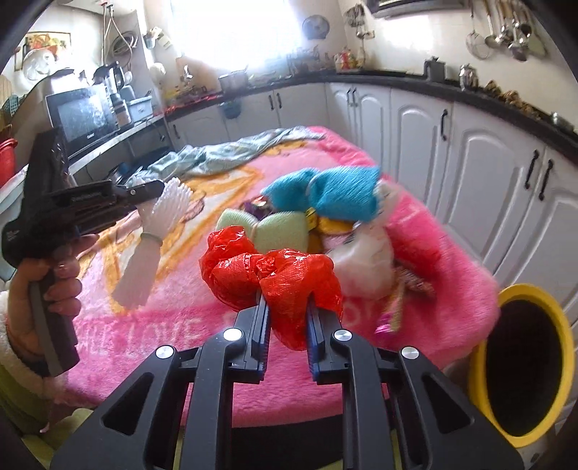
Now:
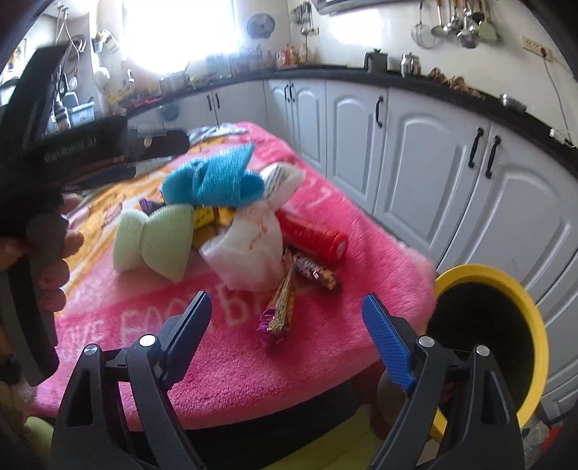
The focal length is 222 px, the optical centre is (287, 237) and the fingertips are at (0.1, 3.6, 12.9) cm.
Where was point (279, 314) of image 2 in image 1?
[396, 318]
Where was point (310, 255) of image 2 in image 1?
[409, 267]
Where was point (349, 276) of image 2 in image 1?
[441, 288]
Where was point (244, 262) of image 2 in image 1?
[368, 273]
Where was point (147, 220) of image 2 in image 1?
[258, 224]
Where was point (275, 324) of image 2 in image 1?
[394, 326]
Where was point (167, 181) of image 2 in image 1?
[276, 187]
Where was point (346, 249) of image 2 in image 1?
[439, 265]
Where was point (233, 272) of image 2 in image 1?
[356, 281]
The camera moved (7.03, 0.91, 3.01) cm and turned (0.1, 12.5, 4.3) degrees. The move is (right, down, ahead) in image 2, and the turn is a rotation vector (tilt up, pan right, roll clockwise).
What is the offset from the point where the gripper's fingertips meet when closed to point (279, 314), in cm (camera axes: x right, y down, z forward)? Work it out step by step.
Same point in image 1: (396, 318)
Lens distortion: too large to triangulate
Depth by eye: about 16.3 cm
Right of the camera: about -0.6 cm
Down from the camera: about 5.9 cm
From the fingertips = (right, down, depth) - fingertips = (-0.6, 5.9, 16.3) - (0.1, 3.6, 12.9) = (-0.7, 2.3, 3.4) cm
Between the fingers? no
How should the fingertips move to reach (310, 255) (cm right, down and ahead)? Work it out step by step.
Same point in image 1: (409, 267)
Lens distortion: too large to triangulate
Depth by eye: about 22.4 cm
Right of the camera = (x - centre x) * depth / focal length = (310 - 287) * 22.4 / 222 = 2.3 cm
Down from the camera = (y - centre y) * depth / focal length = (255 - 237) * 22.4 / 222 = 1.8 cm
From the fingertips = (right, down, depth) - fingertips = (2.3, 1.8, 22.4) - (0.1, 3.6, 12.9) = (2.2, -1.8, 9.5) cm
Between the fingers? no
